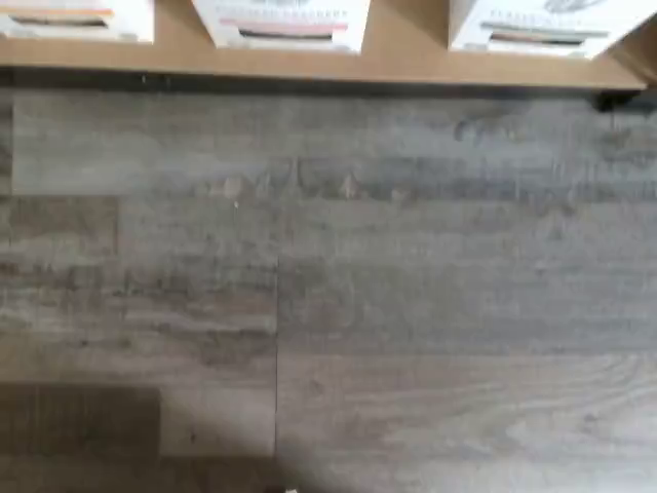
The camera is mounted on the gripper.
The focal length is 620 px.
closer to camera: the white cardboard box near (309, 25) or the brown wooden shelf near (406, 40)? the white cardboard box
